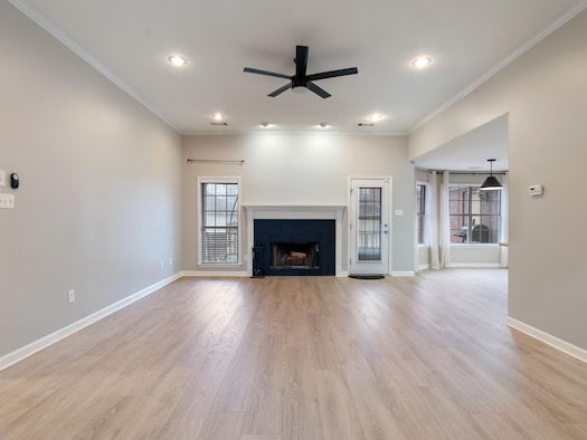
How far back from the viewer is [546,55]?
109 inches

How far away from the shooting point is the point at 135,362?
2.34 meters

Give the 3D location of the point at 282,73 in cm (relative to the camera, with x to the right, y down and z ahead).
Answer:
(-13, -175, 363)

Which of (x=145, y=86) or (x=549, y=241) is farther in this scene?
(x=145, y=86)

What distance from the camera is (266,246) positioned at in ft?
19.9

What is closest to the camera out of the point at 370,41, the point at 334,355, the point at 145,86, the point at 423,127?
the point at 334,355

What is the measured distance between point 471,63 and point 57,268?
15.5ft

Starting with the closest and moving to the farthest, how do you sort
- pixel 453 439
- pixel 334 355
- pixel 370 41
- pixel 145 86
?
pixel 453 439, pixel 334 355, pixel 370 41, pixel 145 86

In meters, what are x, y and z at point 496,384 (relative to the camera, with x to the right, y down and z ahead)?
(1.38, 1.12, 2.01)

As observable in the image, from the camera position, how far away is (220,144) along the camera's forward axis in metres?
6.10

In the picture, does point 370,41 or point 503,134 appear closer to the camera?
point 370,41

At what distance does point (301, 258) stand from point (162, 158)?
3.24 meters

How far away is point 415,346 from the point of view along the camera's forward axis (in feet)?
8.66

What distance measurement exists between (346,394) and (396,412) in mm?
312

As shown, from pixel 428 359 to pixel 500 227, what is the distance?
273 inches

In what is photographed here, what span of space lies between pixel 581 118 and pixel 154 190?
204 inches

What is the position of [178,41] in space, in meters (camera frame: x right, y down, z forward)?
(-1.13, -1.74, 2.98)

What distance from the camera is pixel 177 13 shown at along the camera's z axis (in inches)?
102

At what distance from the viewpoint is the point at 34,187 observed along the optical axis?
2583mm

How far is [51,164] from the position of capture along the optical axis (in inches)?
109

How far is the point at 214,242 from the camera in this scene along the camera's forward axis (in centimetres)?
617

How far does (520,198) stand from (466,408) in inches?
89.5

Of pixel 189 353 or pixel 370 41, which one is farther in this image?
pixel 370 41
